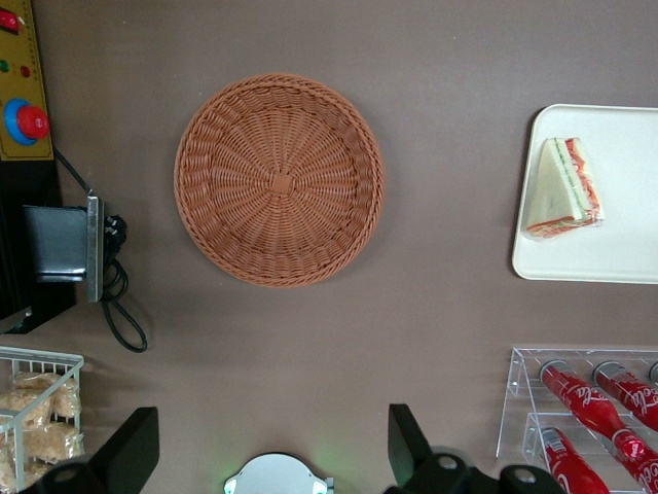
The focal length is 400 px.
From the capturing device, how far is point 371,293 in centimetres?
65.3

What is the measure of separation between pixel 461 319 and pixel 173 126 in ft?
1.79

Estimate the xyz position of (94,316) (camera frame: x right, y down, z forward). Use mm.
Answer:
(-399, 108, 665)

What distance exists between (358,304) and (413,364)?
14.8cm

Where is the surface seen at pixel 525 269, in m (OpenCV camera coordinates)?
(0.312, 0.027, 0.638)

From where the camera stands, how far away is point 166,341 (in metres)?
0.67

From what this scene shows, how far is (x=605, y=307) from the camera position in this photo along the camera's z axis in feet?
2.15

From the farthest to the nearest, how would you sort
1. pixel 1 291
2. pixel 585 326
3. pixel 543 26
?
pixel 585 326 > pixel 543 26 > pixel 1 291

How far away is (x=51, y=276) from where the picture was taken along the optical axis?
22.61 inches

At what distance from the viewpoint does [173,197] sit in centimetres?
61.3

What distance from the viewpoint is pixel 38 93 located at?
0.55 m

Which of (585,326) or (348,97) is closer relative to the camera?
(348,97)

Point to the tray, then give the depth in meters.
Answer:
[617,263], 0.635 meters

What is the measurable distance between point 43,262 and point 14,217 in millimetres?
77

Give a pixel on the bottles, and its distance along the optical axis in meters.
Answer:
[592, 412], 0.570 meters

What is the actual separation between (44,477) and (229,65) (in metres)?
0.58

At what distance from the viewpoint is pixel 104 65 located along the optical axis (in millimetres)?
568

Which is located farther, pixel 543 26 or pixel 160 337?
pixel 160 337

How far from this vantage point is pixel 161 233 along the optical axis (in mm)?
627
